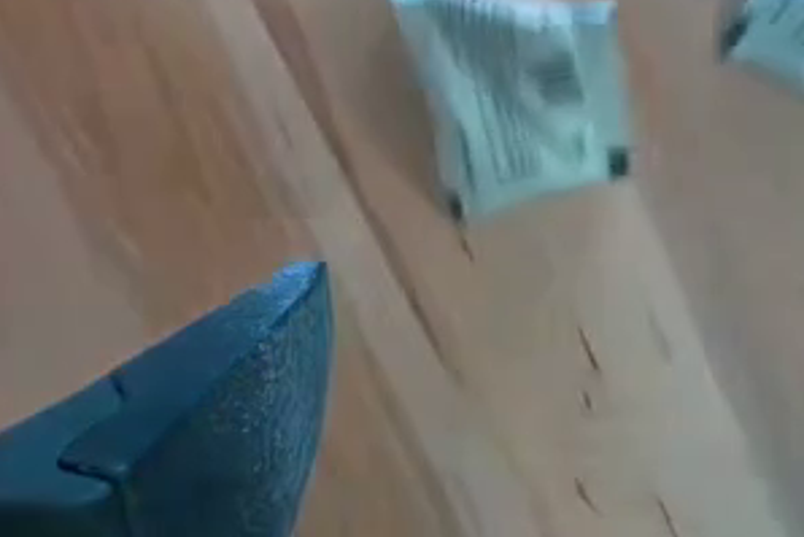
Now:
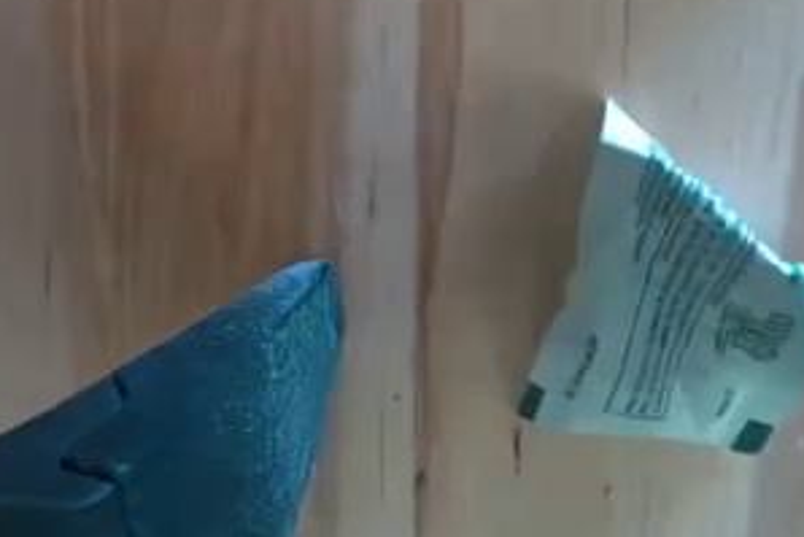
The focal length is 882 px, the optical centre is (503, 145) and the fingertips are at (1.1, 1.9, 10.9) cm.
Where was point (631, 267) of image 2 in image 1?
[456, 72]
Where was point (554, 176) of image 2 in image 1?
[390, 46]
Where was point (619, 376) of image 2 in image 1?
[492, 153]
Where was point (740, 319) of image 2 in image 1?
[541, 73]
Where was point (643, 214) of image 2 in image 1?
[443, 36]
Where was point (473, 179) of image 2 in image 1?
[334, 70]
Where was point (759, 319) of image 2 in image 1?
[552, 65]
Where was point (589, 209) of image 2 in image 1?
[411, 50]
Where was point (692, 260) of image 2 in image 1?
[487, 52]
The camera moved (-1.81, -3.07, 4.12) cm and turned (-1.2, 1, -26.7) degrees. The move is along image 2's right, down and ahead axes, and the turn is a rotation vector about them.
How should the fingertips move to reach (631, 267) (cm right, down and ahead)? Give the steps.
In image 1: (456, 72)
Lens distortion: small
Corrected for the turn = (456, 72) rotated by (1.2, -1, 26.7) degrees = (483, 37)
Disparity in y = 37 - 267 = -230 px
Pixels from centre = 37 - 145 = -108 px
Depth = (focal length * move down - pixels from centre * move ahead) / disparity = (882 * (-3.07) - (-108) * 4.12) / (-230) = (-2707.74 - (-444.96)) / (-230) = -2262.78 / (-230) = 9.8 cm
Right of the camera = (x - centre x) * depth / focal length = (631 - 503) * 9.8 / 882 = 1.4 cm
Down from the camera = (y - centre y) * depth / focal length = (267 - 145) * 9.8 / 882 = 1.4 cm
From the fingertips = (right, down, depth) - fingertips = (1.4, 1.4, 9.8) - (1.1, 1.9, 10.9) = (0.3, -0.5, -1.1) cm
Would closing now pinch that exact spot? yes
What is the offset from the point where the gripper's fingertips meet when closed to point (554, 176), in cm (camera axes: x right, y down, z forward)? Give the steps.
In image 1: (390, 46)
Lens distortion: small
Corrected for the turn = (390, 46) rotated by (1.2, -1, 26.7) degrees = (436, -16)
Disparity in y = -16 - 176 = -192 px
Pixels from centre = -16 - 145 = -161 px
Depth = (focal length * move down - pixels from centre * move ahead) / disparity = (882 * (-3.07) - (-161) * 4.12) / (-192) = (-2707.74 - (-663.32)) / (-192) = -2044.42 / (-192) = 10.6 cm
Right of the camera = (x - centre x) * depth / focal length = (554 - 503) * 10.6 / 882 = 0.6 cm
Down from the camera = (y - centre y) * depth / focal length = (176 - 145) * 10.6 / 882 = 0.4 cm
From the fingertips = (right, down, depth) - fingertips = (0.6, 0.4, 10.6) - (1.1, 1.9, 10.9) = (-0.5, -1.5, -0.3) cm
Would closing now pinch that exact spot? maybe
